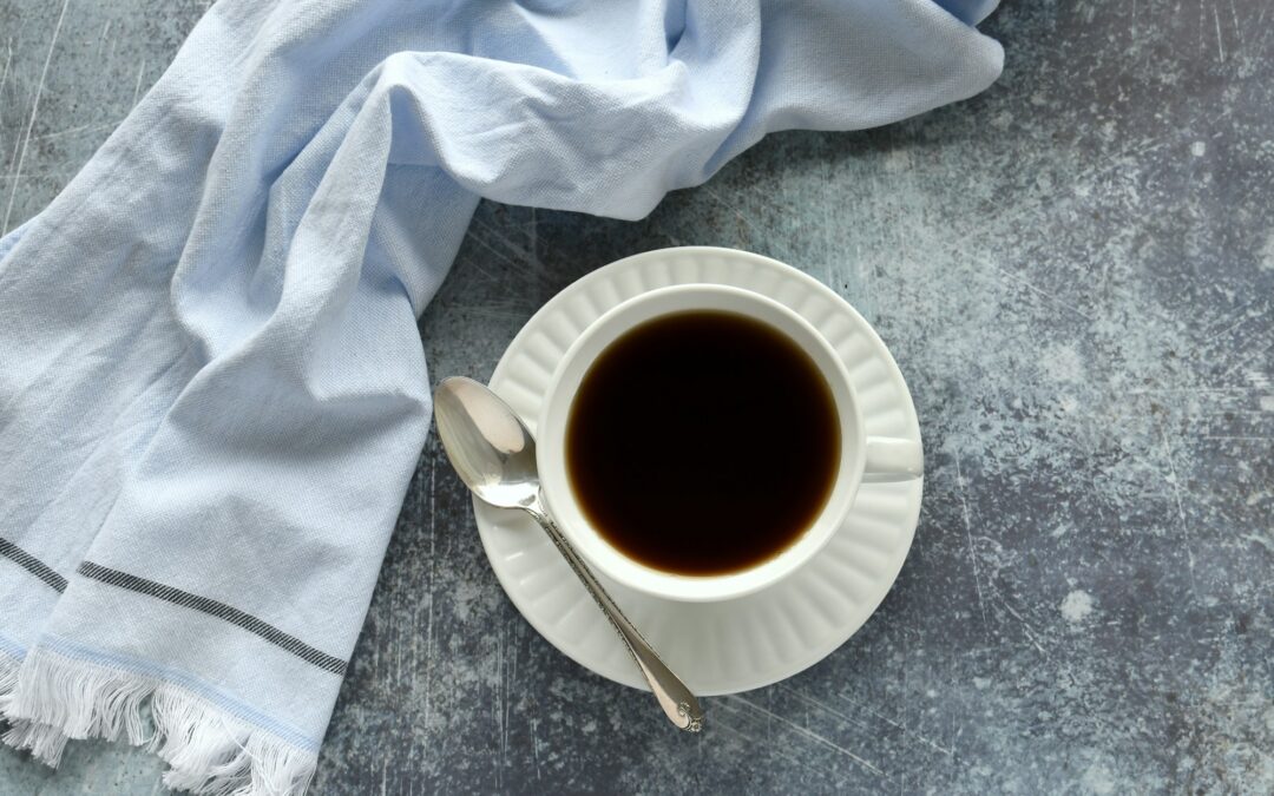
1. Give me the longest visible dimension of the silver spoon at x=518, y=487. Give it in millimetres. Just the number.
142
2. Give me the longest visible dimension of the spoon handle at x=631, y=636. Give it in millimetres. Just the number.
88
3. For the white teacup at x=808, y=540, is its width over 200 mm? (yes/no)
no
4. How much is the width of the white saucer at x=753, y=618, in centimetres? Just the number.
15
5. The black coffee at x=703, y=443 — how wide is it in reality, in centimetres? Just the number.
8
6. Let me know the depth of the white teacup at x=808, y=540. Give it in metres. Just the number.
0.45
